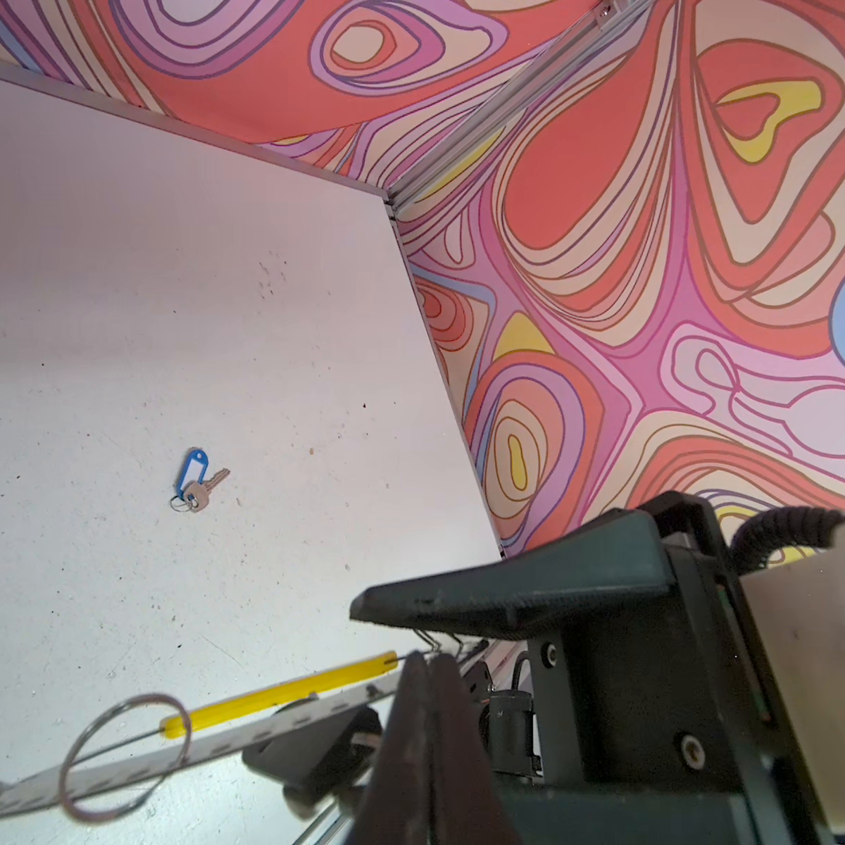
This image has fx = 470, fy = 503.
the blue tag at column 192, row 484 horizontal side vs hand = left
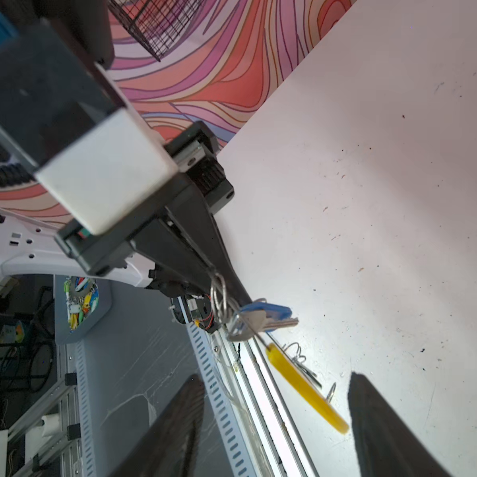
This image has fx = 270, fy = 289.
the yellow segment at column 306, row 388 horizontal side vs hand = right
